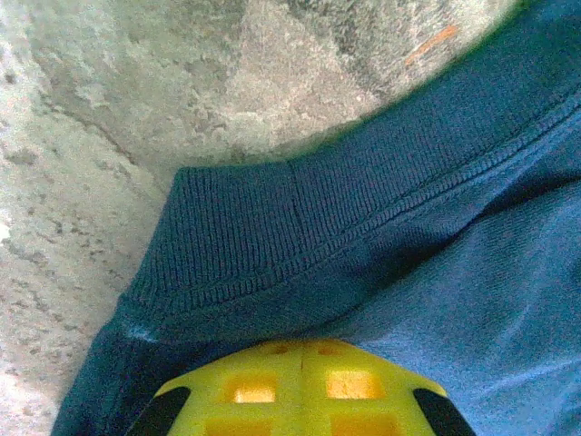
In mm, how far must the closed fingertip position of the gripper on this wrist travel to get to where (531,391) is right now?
103

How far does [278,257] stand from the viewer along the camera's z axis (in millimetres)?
72

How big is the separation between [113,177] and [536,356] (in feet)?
0.431

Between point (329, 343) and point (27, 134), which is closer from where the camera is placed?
point (27, 134)

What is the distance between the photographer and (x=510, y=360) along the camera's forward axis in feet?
0.363

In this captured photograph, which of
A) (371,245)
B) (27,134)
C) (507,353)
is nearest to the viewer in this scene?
(27,134)

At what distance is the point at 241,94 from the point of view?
0.202 feet

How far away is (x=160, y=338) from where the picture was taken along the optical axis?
69 millimetres

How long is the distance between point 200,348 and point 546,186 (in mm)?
96

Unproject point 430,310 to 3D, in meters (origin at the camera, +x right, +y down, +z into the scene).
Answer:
(0.034, 0.023, 0.090)

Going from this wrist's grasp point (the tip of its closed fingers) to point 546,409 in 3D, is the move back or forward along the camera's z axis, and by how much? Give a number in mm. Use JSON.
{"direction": "forward", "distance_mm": 53}

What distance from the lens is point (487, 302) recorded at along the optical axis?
9.8 cm

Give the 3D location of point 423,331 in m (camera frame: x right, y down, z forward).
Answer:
(0.033, 0.029, 0.091)

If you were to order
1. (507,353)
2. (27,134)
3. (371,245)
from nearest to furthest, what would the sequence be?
1. (27,134)
2. (371,245)
3. (507,353)

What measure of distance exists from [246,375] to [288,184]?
0.127ft

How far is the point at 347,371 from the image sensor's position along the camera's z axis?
2.77 inches

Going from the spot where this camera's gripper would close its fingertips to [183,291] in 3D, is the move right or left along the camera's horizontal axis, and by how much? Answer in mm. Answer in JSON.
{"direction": "left", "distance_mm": 23}

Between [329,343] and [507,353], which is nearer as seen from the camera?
[329,343]

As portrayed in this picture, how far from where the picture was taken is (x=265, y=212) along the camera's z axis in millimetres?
70

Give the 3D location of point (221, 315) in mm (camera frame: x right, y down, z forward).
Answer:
(-14, 19, 70)

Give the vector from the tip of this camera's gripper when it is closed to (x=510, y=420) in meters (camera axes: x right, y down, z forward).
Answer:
(0.084, 0.045, 0.046)

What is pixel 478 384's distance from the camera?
109mm

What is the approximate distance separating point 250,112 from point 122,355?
0.056 m

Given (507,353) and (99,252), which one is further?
(507,353)

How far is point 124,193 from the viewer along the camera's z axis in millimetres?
62

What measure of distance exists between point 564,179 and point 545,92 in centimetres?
2.9
